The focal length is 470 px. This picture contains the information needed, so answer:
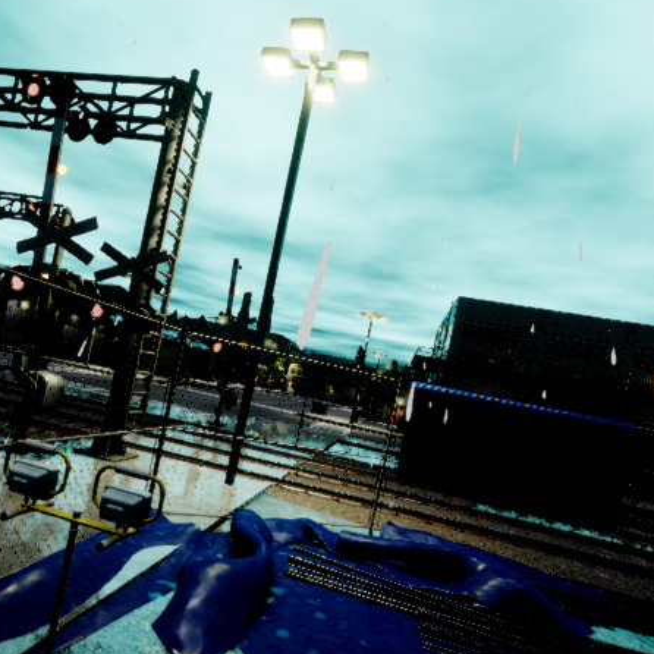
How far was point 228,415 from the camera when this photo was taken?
1107 inches

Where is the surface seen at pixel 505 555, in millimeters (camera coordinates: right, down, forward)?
(3642, 4743, 9535)

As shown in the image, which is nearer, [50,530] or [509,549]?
[50,530]

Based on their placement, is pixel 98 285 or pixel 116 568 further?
pixel 98 285

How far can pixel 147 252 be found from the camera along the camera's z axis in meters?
10.8

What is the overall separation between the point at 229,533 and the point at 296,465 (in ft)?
22.6

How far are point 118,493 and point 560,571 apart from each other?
9578 mm

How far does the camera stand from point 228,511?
322 inches

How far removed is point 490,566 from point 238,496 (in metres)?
4.92

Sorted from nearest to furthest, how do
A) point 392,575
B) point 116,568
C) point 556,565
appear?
point 116,568 < point 392,575 < point 556,565

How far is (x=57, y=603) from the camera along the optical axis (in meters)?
2.88

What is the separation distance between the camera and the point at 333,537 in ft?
26.5

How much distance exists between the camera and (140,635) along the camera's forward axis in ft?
13.4

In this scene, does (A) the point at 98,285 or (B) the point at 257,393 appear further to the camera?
(B) the point at 257,393

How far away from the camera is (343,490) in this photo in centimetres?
1245

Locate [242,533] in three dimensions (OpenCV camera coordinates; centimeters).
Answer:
(-119, 291, 622)

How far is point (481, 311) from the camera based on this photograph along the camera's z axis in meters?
50.9

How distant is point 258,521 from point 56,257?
6950 mm

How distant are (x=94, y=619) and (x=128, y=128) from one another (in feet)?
37.4

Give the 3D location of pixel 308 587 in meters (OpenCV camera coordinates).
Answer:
(-0.25, 3.45, 5.84)

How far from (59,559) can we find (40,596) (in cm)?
56

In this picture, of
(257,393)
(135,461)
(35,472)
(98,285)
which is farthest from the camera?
(257,393)

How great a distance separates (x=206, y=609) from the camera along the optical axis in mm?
4357
